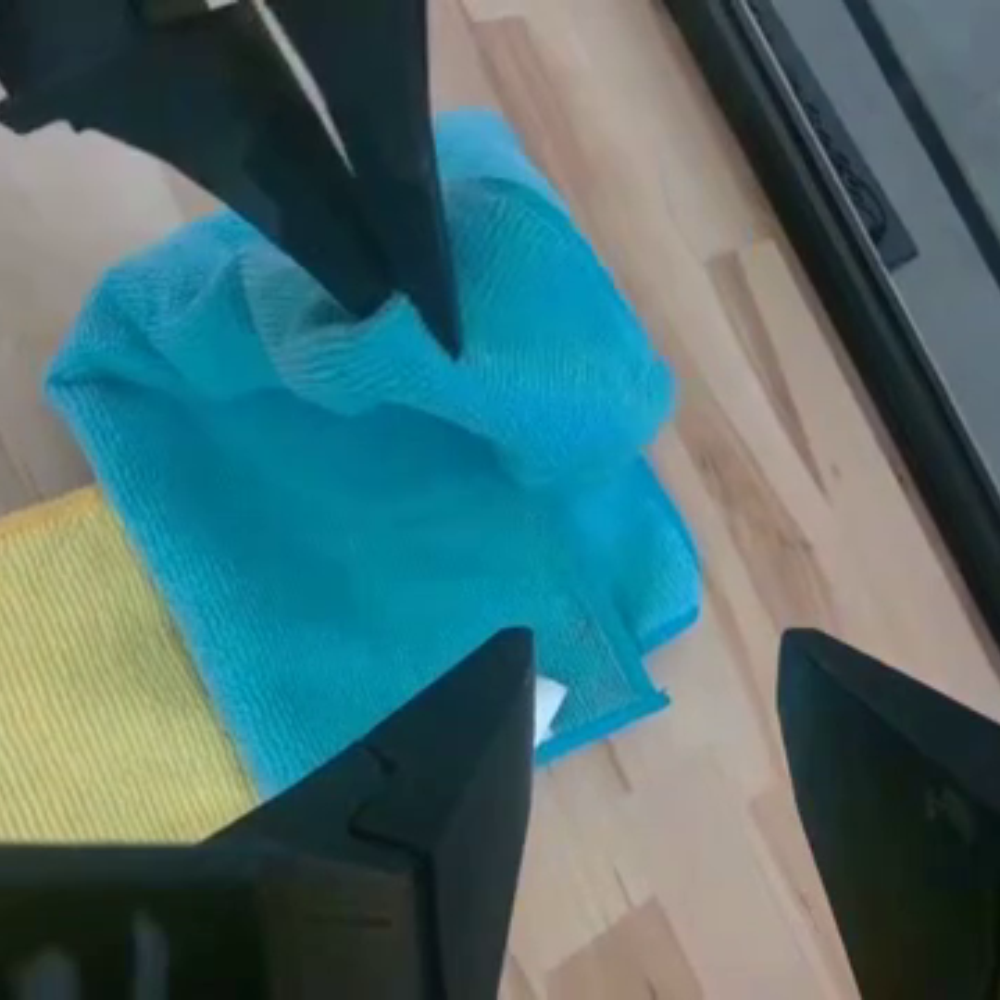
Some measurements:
do i go right to grab the blue towel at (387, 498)?
=> No.
Along the gripper's forward direction, how far do the fingertips have left to the blue towel?
=> 0.164m.
